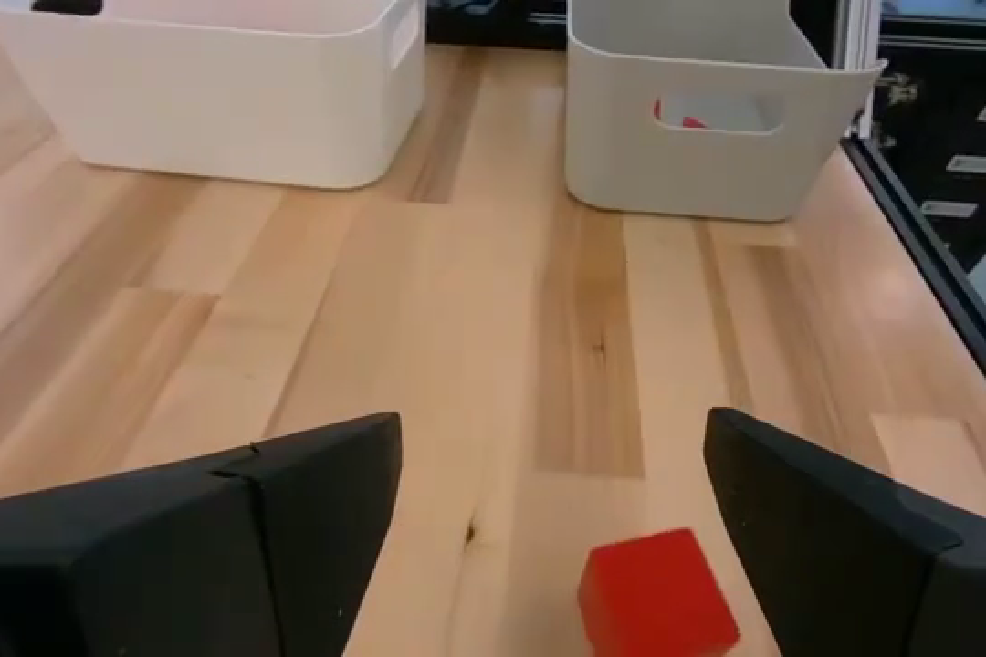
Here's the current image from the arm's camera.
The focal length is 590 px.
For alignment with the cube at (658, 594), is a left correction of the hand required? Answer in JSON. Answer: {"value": false}
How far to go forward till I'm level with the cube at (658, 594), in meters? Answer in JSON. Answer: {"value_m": 0.019}
